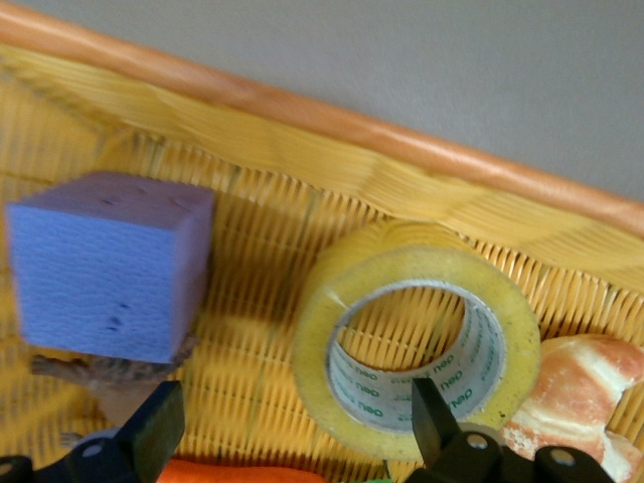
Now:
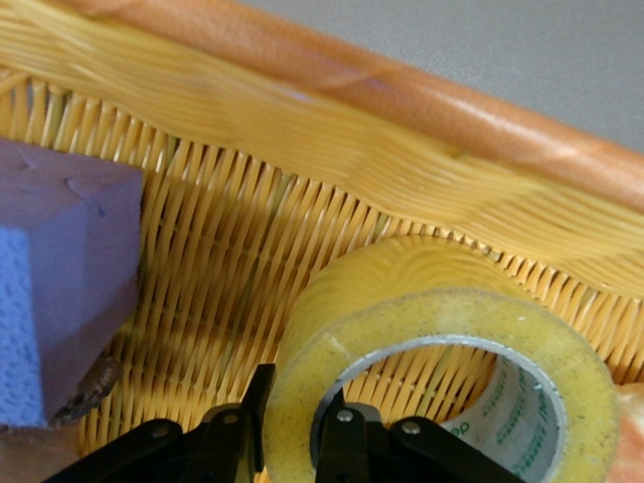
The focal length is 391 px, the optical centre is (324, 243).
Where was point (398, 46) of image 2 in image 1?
[424, 99]
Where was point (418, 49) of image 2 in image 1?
[437, 101]
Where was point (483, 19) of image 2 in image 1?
[484, 82]
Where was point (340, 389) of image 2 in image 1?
on the gripper
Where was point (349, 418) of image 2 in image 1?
on the gripper
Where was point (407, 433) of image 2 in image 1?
on the gripper
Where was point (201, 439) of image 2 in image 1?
on the gripper
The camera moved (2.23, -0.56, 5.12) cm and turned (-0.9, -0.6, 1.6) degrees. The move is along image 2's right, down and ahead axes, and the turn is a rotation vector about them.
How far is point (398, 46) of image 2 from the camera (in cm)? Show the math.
Match in image 1: (424, 99)
Lens distortion: small
With the camera's turn undone = (424, 99) rotated by (0.9, 0.6, -1.6) degrees = (425, 89)
Parallax in y = 89 - 46 = 43 px
Pixels from centre = 89 - 243 = -154 px
Depth = (focal length × move down - pixels from centre × move ahead) / parallax = (391 × (-0.56) - (-154) × 5.12) / 43 = (-218.96 - (-788.48)) / 43 = 569.52 / 43 = 13.2 cm
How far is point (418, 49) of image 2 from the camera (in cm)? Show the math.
Match in image 1: (437, 101)
Lens distortion: small
With the camera's turn undone = (437, 101) rotated by (0.9, 0.6, -1.6) degrees = (438, 90)
Parallax in y = 90 - 49 = 41 px
Pixels from centre = 90 - 243 = -153 px
Depth = (focal length × move down - pixels from centre × move ahead) / parallax = (391 × (-0.56) - (-153) × 5.12) / 41 = (-218.96 - (-783.36)) / 41 = 564.4 / 41 = 13.8 cm
